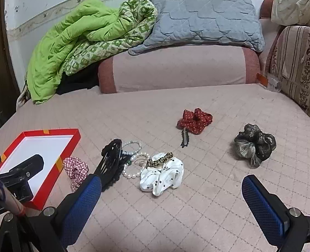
please estimate depth for the dark hair clip at pixel (185, 141)
A rough figure will do. Use a full sentence. The estimated depth of the dark hair clip at pixel (185, 141) from the camera is 41 centimeters.
distance camera the dark grey scrunchie at pixel (255, 145)
A rough figure will do. Use a full sentence. The range from the camera to the dark grey scrunchie at pixel (255, 145) is 31 centimeters.
From the camera's point of view, which is nearer: the white dotted scrunchie at pixel (162, 179) or the red dotted scrunchie at pixel (195, 120)? Use a full sentence. When the white dotted scrunchie at pixel (162, 179) and the red dotted scrunchie at pixel (195, 120) are compared by distance to the camera, the closer is the white dotted scrunchie.
Please compute the straight-line distance between the spot at (156, 4) and the spot at (276, 221). A rough figure will do. Use a full sentence. Taking depth into account, the spot at (156, 4) and the spot at (276, 221) are 90 centimeters apart.
